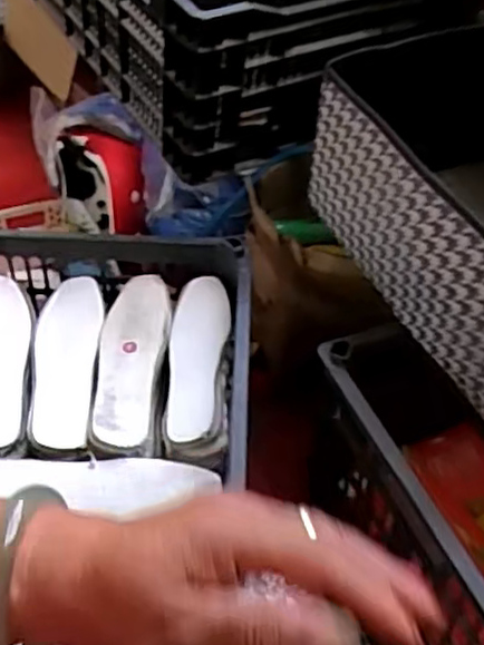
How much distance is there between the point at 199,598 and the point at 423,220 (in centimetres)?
46.0

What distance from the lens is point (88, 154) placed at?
1.201 metres

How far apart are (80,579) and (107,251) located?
632 millimetres

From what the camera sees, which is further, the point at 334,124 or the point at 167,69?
the point at 167,69

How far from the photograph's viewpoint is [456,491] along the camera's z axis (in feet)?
2.848

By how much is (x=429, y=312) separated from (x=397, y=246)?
0.068 meters

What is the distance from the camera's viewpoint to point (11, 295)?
0.878 meters

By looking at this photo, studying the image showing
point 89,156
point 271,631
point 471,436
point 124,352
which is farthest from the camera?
point 89,156

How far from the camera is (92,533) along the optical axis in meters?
0.291

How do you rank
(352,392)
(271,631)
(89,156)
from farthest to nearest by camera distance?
(89,156), (352,392), (271,631)

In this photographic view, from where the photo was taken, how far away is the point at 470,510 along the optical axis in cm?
84.9

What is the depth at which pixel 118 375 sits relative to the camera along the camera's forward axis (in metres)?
0.799

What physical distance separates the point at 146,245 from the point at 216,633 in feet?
2.106

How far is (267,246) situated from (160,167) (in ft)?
0.722

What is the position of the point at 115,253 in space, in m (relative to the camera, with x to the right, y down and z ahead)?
(-0.149, -0.081, 0.880)

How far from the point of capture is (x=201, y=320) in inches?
33.54

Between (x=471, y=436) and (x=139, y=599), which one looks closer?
(x=139, y=599)

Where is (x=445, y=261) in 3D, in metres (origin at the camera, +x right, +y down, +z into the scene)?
(0.174, -0.053, 0.642)

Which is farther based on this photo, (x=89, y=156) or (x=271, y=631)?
(x=89, y=156)

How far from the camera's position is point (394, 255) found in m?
0.719

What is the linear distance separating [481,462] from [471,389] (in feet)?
0.810

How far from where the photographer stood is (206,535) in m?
0.274

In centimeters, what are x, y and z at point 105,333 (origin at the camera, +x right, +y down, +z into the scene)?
(-15.3, 1.2, 84.3)
